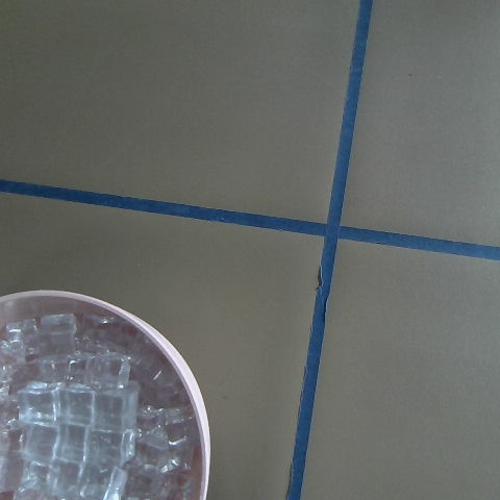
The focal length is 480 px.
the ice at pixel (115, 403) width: 2.7 cm
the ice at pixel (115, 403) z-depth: 32.3 cm
